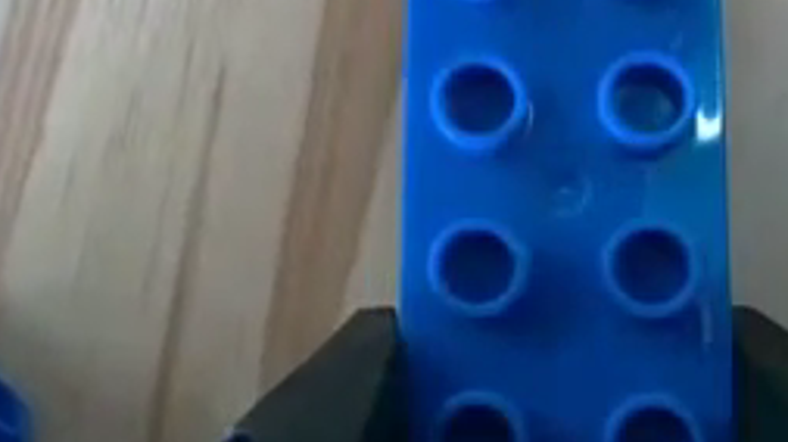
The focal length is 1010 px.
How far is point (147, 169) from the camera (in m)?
0.12
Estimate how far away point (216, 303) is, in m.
0.12
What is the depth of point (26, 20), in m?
0.13
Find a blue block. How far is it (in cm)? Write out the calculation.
Position in the image: (565, 306)
Endpoints: (403, 214), (723, 203)
Size in pixels = sqrt((723 - 403)^2 + (214 - 203)^2) = 320 px
Actual size ≈ 3.0 cm
Depth = focal length * actual size / size in pixels = 1010 * 3.0 / 320 = 9.5 cm
